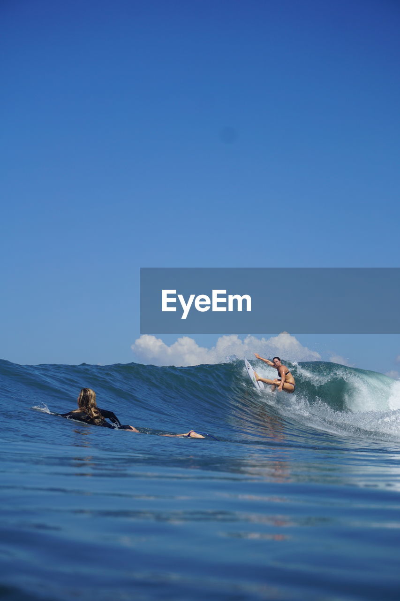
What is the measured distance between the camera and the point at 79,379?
16969 mm

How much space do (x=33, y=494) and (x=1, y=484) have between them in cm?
50

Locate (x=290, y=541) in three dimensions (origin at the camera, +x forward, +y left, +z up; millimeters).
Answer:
(2576, -429, -1132)

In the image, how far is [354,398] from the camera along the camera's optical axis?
23844mm

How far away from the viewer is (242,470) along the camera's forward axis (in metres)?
5.44

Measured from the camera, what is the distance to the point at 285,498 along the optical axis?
3811mm

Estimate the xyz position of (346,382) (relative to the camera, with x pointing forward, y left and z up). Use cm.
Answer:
(2509, -671, -378)

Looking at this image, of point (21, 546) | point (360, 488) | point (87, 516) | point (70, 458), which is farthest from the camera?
point (70, 458)

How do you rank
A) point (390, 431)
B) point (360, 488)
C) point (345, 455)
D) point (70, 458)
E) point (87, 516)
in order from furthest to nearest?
point (390, 431) → point (345, 455) → point (70, 458) → point (360, 488) → point (87, 516)

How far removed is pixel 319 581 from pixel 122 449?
5585 millimetres

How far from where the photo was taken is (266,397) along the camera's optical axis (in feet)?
67.4

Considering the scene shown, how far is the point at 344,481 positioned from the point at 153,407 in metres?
11.6

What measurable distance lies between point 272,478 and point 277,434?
8.76m

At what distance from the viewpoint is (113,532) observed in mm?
2668

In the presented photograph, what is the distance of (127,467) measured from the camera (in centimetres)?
541

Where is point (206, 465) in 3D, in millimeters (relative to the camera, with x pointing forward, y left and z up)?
(5852, -65, -1764)

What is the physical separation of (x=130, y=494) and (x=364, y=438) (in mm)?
11218

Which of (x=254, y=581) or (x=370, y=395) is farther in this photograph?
(x=370, y=395)

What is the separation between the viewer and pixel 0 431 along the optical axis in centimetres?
824

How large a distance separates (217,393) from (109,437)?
38.3 feet

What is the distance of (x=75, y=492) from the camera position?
12.4 ft

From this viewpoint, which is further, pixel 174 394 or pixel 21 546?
pixel 174 394

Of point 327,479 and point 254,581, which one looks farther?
point 327,479
